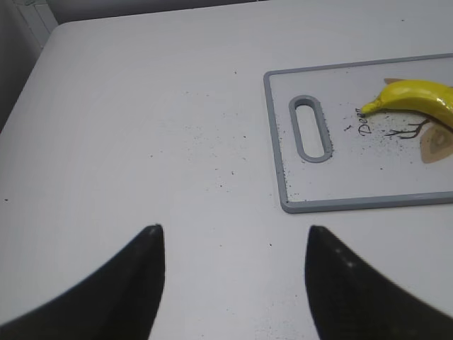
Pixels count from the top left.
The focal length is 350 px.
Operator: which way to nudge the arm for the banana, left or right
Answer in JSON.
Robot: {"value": "right"}
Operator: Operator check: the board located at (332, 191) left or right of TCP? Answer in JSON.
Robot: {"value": "right"}
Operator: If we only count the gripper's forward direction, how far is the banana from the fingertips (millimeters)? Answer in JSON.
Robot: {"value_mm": 310}
